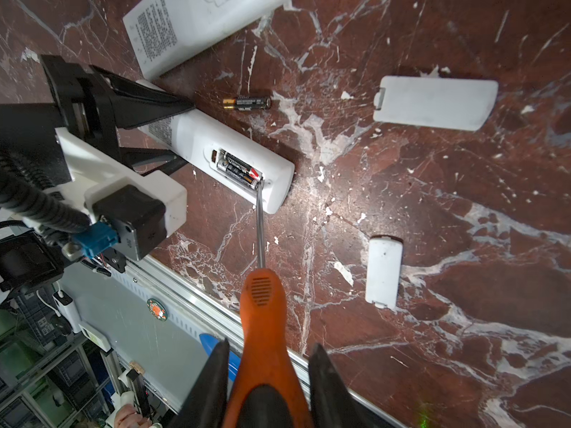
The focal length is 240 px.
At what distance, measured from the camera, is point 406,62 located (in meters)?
0.16

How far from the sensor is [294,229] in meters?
0.24

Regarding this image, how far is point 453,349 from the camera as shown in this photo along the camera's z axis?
223 mm

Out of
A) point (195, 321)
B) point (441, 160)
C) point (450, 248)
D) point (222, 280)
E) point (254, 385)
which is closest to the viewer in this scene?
point (254, 385)

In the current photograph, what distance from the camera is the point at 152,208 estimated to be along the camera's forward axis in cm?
13.0

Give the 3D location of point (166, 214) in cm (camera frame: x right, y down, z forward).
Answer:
(-7.2, 0.1, 13.9)

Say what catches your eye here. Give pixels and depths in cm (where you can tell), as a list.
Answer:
- orange-handled screwdriver (266, 315)
- batteries (238, 168): 21.8 cm

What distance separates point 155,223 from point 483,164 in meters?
0.20

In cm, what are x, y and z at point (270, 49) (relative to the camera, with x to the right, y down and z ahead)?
(-1.2, -11.7, 18.4)

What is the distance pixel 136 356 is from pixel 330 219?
70.5 centimetres

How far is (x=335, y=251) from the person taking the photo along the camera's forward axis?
23.3 cm

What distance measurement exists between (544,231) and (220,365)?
0.671ft

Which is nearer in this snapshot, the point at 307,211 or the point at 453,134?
the point at 453,134

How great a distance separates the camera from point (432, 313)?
0.22 meters

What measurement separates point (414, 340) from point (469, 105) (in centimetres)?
19.1

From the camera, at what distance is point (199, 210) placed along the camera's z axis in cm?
28.9

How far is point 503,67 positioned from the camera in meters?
0.14
